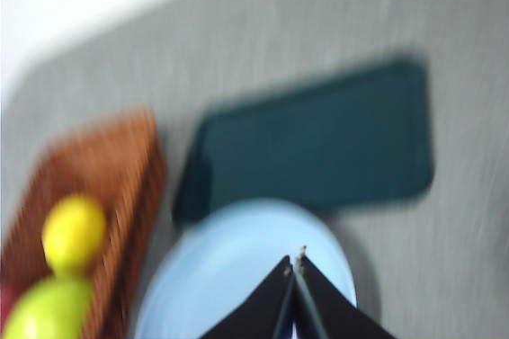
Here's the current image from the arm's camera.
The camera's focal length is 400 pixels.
In a left-right flipped copy of this image, is the lemon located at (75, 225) to the right or left of the gripper?
(A) left
(B) right

B

Moving the lemon away from the photo's centre by pulling: which side is the puller on, right or left?
(A) left
(B) right

A

